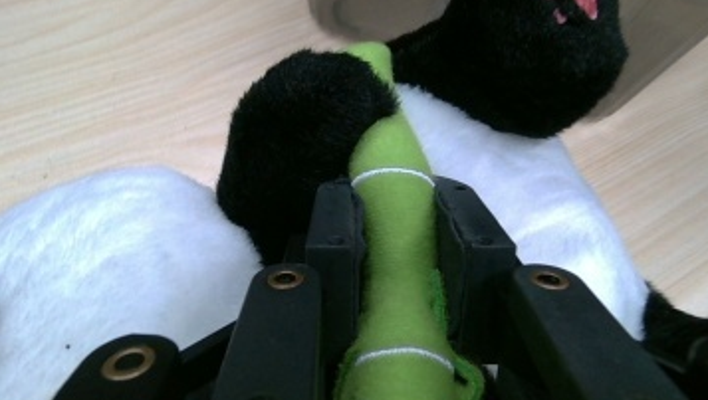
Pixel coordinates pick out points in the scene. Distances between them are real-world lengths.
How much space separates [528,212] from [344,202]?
0.054m

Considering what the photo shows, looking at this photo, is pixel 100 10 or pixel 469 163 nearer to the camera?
pixel 469 163

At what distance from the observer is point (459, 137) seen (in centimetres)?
13.5

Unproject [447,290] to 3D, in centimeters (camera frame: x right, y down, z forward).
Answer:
(1.9, 1.8, 8.6)

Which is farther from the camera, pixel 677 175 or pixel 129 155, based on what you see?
pixel 677 175

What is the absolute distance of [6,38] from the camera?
0.813 ft

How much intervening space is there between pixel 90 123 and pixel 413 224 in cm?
20.5

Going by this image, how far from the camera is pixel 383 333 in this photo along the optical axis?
0.080 meters

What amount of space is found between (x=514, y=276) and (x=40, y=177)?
0.226 metres

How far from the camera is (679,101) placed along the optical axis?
0.267 m

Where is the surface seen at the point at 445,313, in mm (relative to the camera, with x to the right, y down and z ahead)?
(18, 23, 85)

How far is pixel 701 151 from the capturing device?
24.9 cm

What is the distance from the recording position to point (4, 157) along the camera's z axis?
21.2cm

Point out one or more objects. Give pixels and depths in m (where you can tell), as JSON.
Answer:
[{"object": "black paw", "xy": [296, 143]}, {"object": "green bamboo stalk", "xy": [391, 252], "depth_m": 0.091}]

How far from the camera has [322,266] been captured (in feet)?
0.247

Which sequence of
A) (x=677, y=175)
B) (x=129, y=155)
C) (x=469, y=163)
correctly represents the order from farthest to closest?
(x=677, y=175) → (x=129, y=155) → (x=469, y=163)

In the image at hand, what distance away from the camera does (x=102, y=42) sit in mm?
252

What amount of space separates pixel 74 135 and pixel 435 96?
0.615ft
